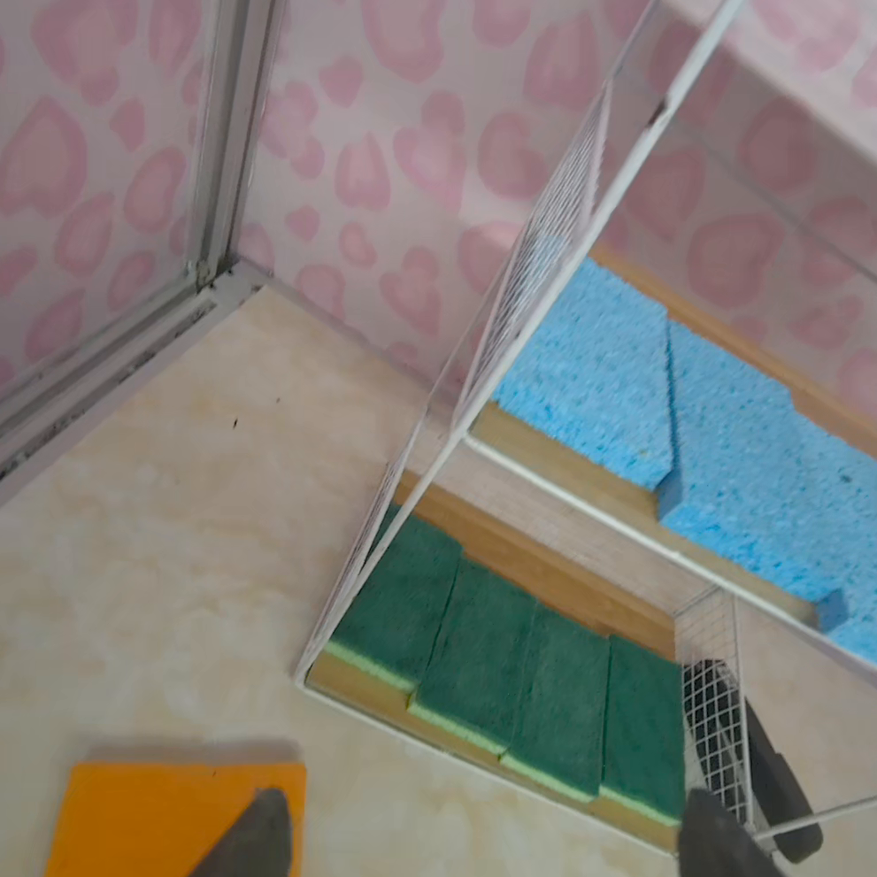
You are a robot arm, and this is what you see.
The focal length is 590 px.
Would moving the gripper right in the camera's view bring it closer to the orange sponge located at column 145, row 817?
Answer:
No.
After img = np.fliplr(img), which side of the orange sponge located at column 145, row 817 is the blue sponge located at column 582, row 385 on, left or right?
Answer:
Left.
